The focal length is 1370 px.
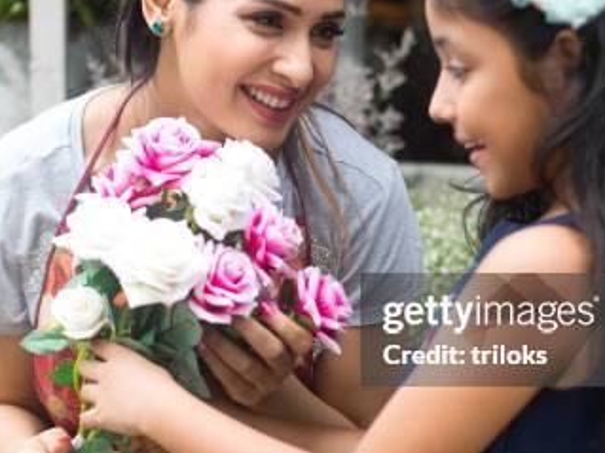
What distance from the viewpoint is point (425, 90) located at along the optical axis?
3.98 metres

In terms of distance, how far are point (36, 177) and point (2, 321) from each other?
239 millimetres

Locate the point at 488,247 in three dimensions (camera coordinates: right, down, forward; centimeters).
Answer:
(23, 3, 170)

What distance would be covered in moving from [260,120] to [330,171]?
249mm

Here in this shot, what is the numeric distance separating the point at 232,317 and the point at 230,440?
158mm

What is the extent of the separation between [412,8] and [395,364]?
2.56 m

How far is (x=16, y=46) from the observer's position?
360 cm

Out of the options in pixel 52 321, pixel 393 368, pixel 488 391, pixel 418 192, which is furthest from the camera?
pixel 418 192

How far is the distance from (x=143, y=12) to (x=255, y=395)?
702 millimetres

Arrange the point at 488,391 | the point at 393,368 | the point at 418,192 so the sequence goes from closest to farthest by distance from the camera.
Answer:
the point at 488,391, the point at 393,368, the point at 418,192

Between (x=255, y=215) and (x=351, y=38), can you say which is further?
(x=351, y=38)

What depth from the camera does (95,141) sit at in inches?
85.4

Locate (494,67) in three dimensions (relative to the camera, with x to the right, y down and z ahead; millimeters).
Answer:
(217, -180, 1556)

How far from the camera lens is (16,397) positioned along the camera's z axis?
2.24 m

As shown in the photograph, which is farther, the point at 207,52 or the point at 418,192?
the point at 418,192

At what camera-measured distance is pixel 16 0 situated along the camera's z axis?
11.6ft

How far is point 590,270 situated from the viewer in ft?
5.02

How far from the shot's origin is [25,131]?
2.18m

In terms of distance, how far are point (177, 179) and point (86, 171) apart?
47cm

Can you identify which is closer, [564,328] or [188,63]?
[564,328]

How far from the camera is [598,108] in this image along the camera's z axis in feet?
4.95

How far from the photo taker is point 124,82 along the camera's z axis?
7.48 feet

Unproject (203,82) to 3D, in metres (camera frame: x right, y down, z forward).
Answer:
(-0.15, -0.21, 2.01)
